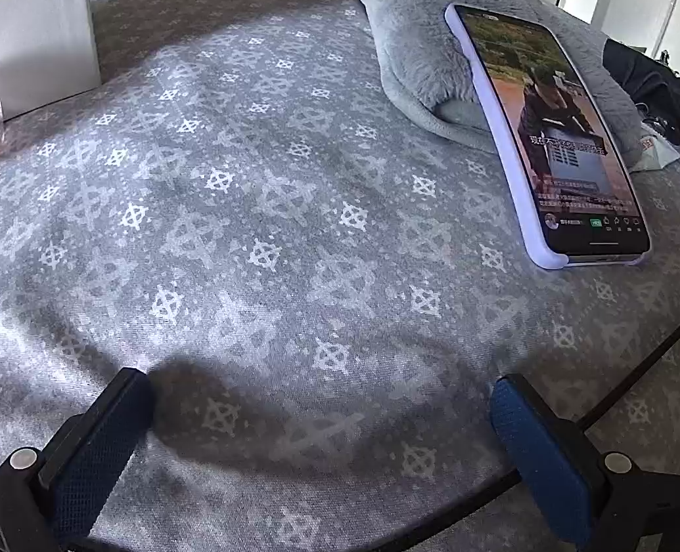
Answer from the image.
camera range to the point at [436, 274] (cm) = 12.9
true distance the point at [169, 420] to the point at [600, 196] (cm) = 18.1
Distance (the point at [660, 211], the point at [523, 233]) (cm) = 11.6
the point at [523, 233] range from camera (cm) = 14.2
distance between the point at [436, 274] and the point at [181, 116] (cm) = 13.3
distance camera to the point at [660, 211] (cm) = 17.4
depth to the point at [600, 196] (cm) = 14.9
